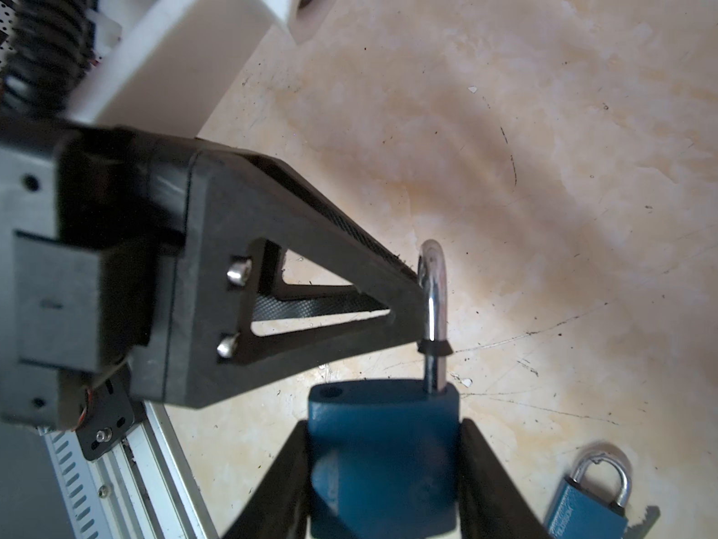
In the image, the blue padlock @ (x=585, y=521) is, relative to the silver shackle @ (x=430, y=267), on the right.
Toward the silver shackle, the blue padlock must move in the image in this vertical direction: up.
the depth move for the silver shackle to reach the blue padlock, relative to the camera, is farther
